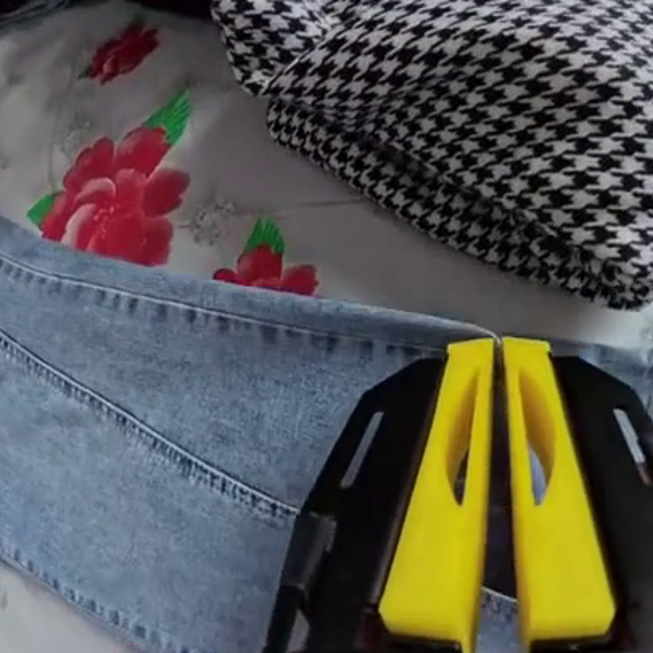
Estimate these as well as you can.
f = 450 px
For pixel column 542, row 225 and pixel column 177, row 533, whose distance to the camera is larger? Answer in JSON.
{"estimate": "pixel column 177, row 533"}
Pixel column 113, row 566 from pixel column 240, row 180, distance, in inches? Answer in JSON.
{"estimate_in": 10.0}
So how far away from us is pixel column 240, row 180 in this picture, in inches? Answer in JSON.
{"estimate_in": 11.8}
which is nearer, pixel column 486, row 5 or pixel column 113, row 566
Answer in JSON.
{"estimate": "pixel column 486, row 5"}
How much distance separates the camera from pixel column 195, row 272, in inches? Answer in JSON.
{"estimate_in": 11.4}
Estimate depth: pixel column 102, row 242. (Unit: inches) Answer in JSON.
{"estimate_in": 12.6}
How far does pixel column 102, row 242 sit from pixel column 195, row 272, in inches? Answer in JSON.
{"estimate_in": 3.5}
